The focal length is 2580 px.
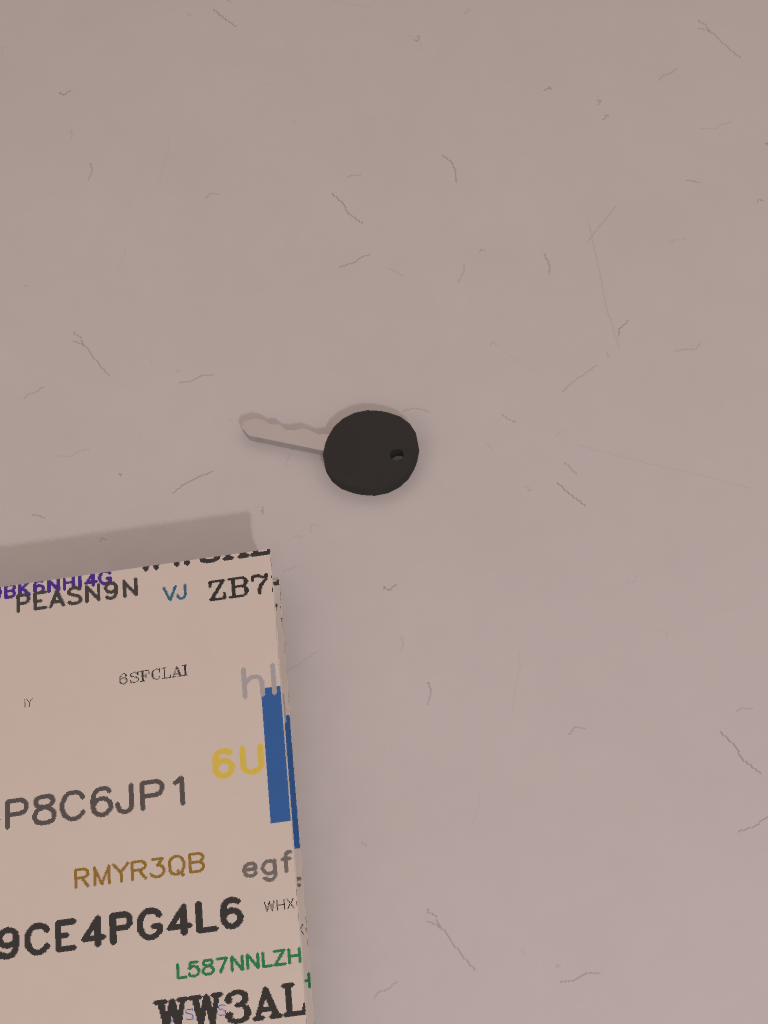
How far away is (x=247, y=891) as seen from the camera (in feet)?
2.153

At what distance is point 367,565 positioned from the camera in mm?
725

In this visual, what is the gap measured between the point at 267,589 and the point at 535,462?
89 millimetres

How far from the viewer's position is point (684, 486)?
727 mm

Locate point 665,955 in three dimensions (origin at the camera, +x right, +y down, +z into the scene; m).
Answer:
(0.071, 0.112, 0.652)

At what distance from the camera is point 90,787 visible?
67.8 cm

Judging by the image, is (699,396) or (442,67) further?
(442,67)

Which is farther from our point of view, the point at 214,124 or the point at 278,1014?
the point at 214,124

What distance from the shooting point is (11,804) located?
2.224 ft

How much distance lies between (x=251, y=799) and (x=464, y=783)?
58 mm

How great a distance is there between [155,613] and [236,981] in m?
0.111

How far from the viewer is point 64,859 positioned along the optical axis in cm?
66.7

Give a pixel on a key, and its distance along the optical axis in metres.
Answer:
(352, 449), 0.743 metres

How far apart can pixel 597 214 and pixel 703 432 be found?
87mm

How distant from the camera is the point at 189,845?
66.5cm

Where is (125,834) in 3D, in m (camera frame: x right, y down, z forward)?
(-0.067, 0.084, 0.669)

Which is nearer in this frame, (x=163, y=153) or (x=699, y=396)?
(x=699, y=396)

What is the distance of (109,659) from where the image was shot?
2.292ft
